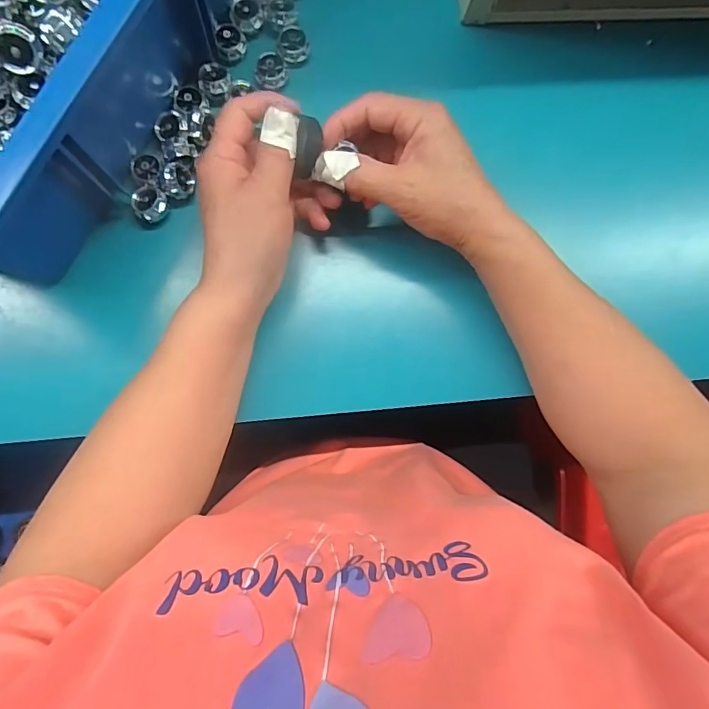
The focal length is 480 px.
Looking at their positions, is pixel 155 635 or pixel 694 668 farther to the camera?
pixel 155 635

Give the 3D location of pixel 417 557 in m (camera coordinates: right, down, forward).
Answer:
(0.030, 0.099, 0.233)

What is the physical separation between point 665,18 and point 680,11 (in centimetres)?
1.2

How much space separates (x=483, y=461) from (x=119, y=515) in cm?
39.1

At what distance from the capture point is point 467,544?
0.235 metres

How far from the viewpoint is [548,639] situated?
0.614ft

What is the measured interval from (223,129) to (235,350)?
134 mm

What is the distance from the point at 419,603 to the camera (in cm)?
20.5

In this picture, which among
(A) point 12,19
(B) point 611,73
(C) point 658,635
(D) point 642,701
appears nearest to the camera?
(D) point 642,701

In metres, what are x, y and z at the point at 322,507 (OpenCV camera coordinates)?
(-0.020, 0.098, 0.304)

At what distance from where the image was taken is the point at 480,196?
0.959ft

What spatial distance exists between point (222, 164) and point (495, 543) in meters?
0.259

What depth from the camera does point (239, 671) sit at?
0.590ft

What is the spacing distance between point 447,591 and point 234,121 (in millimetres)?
283

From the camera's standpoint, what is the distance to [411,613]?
20.1 centimetres

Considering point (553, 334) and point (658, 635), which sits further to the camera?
point (553, 334)

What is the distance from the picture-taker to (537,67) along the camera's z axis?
42.9 centimetres

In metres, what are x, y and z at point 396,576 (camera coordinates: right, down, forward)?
(0.019, 0.103, 0.221)

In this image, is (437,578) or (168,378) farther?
(168,378)

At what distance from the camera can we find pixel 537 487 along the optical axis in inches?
20.12

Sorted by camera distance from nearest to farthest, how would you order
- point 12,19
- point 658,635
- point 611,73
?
1. point 658,635
2. point 12,19
3. point 611,73

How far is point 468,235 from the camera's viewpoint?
11.84 inches

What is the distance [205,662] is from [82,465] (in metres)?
0.147
